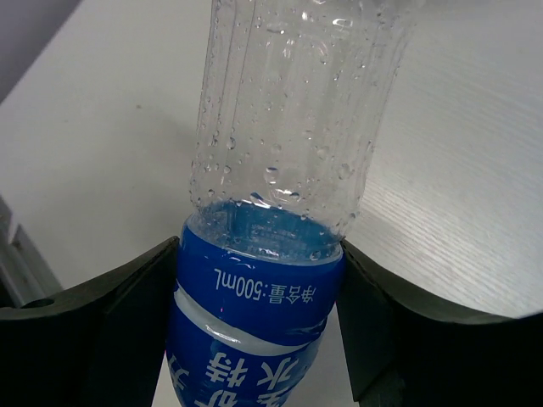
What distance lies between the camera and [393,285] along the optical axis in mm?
91

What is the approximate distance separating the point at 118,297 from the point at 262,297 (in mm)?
41

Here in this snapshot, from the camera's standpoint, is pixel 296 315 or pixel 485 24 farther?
pixel 485 24

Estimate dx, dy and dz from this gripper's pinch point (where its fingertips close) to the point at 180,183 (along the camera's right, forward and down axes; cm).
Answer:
(-8.8, 19.2, -4.2)

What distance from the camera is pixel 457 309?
0.073m

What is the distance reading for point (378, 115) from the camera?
285mm

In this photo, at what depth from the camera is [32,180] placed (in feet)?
1.398

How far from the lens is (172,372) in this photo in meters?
0.120

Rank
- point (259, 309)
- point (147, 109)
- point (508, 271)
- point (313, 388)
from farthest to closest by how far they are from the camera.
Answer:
point (147, 109)
point (313, 388)
point (508, 271)
point (259, 309)

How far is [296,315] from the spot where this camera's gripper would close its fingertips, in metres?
0.049

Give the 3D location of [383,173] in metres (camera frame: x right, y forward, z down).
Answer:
(0.091, 0.272, -0.029)

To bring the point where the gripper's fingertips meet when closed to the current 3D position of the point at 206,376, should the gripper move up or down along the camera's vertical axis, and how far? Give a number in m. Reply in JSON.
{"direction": "down", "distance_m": 0.039}

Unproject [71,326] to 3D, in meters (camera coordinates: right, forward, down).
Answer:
(-0.040, 0.066, 0.024)

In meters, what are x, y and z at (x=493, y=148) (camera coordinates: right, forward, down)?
(0.168, 0.249, -0.045)

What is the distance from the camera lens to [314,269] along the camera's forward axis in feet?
0.348

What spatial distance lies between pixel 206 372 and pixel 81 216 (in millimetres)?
336

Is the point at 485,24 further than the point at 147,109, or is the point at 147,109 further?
the point at 147,109

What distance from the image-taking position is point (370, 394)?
0.308 feet

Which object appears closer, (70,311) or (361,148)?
(70,311)

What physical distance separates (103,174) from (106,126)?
0.212ft

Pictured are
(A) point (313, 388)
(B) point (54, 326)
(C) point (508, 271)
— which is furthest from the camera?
(A) point (313, 388)

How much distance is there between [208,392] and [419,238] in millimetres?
196

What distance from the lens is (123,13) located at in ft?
1.501

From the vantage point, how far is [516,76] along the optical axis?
0.257 metres

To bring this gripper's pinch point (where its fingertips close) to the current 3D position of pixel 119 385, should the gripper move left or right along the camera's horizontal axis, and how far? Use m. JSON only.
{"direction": "left", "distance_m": 0.034}

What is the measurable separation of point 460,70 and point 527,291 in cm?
17.9
